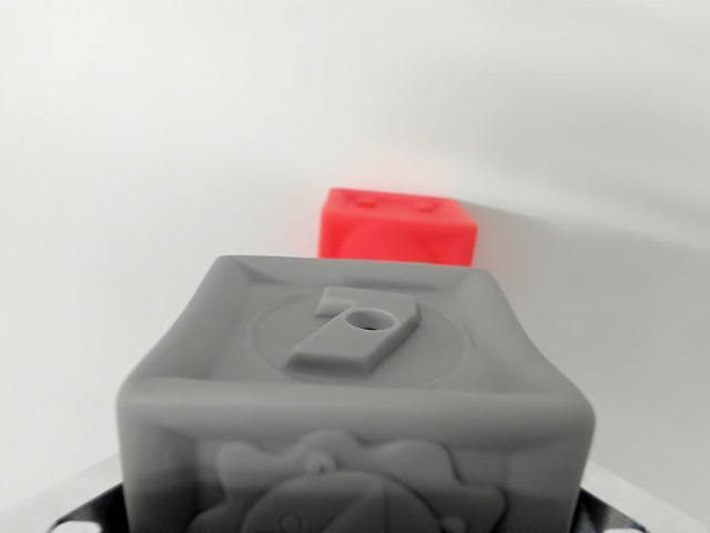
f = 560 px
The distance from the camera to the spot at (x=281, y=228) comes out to two hundred forty-one millimetres.
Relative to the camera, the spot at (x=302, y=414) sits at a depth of sixty-eight millimetres.
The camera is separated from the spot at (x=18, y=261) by two hundred forty-five millimetres.
